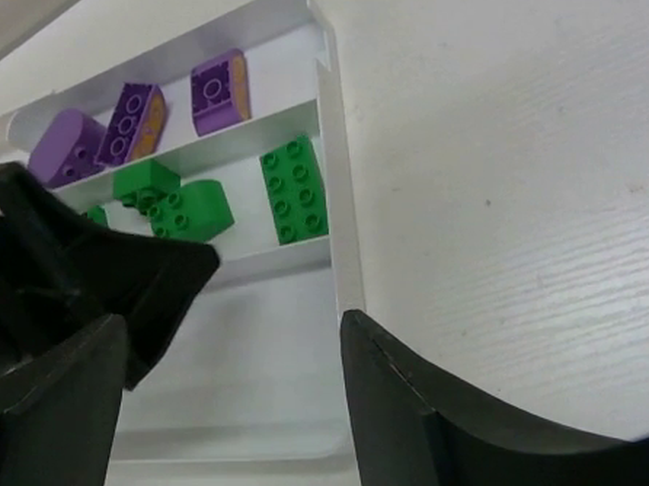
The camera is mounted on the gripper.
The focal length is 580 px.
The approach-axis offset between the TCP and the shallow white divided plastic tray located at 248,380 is 69 mm.
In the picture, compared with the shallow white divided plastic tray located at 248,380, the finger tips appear higher.
